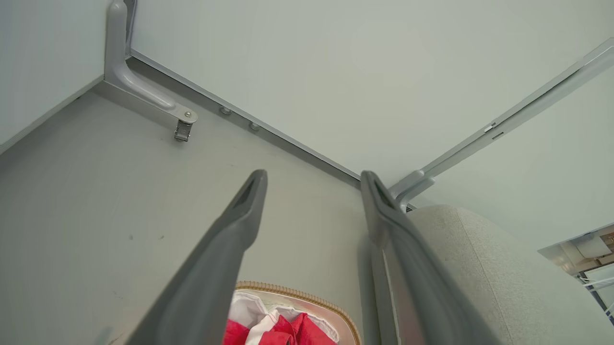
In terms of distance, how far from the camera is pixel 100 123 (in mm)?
556

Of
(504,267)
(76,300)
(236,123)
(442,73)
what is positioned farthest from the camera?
(236,123)

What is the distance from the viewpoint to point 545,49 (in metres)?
0.559

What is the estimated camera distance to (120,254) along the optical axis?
43.8cm

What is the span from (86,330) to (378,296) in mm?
648

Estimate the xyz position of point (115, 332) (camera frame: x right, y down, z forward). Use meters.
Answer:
(-0.324, 0.251, 0.375)

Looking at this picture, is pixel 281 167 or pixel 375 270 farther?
pixel 281 167

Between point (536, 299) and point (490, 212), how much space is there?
66.9 centimetres

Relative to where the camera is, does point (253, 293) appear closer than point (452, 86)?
Yes

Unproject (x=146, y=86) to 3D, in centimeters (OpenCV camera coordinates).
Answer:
(-40.1, -24.5, 56.8)

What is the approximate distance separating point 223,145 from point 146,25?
366 mm

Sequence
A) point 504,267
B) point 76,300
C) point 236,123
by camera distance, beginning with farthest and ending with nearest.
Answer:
1. point 236,123
2. point 504,267
3. point 76,300

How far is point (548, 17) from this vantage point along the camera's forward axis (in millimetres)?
508

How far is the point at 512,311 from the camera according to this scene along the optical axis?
433 mm

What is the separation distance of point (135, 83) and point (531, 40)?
98.8 centimetres

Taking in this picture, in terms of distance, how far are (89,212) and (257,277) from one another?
0.375m

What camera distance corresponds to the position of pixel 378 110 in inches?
28.49

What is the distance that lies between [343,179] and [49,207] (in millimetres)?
882

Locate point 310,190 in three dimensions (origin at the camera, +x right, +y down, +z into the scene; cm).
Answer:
(1.2, 2.4, 85.8)

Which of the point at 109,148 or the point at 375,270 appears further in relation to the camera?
the point at 375,270

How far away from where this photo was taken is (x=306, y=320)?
43.8 cm

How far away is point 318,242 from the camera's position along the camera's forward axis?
0.737m

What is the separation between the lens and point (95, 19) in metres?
0.418
